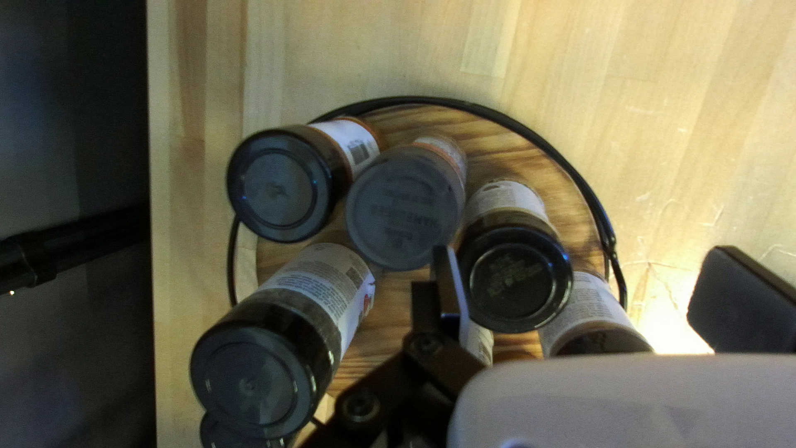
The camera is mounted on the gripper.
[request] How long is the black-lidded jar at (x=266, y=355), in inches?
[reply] 4.2
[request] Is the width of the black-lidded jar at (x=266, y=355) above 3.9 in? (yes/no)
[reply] no
